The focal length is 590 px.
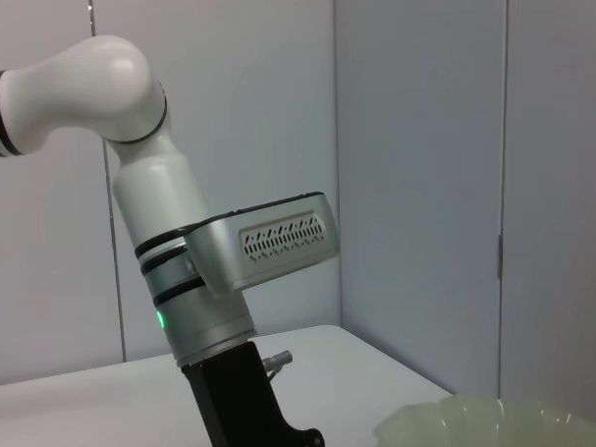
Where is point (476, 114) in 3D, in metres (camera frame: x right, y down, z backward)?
(0.191, -0.117, -0.637)

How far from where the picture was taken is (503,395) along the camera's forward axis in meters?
0.644

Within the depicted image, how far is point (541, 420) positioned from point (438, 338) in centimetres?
20.5

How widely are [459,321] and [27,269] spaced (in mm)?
572

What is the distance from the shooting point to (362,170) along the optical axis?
89.1cm

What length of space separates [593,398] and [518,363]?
94 millimetres

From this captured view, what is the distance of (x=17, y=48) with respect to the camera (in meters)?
0.771

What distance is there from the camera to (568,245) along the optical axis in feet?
1.763

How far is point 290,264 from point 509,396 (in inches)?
14.44

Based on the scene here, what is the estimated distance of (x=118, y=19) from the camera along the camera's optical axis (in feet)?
2.675

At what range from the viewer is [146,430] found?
0.658 metres

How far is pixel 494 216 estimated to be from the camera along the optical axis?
627 mm

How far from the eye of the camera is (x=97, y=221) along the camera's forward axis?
33.26 inches

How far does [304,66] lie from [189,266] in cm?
59.8

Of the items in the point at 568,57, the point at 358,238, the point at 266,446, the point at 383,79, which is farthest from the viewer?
the point at 358,238

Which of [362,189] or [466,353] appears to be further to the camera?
[362,189]

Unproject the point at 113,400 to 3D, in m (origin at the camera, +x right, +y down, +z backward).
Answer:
(-0.226, 0.217, -0.738)

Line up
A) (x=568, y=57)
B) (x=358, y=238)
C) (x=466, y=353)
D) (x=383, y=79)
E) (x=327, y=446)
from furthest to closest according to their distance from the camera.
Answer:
1. (x=358, y=238)
2. (x=383, y=79)
3. (x=466, y=353)
4. (x=327, y=446)
5. (x=568, y=57)

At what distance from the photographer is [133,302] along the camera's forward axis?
0.880m

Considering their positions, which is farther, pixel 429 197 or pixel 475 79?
pixel 429 197

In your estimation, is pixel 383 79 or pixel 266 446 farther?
pixel 383 79

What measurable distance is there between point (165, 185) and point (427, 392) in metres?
0.455

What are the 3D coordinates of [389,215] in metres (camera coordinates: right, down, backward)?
(0.128, -0.011, -0.832)
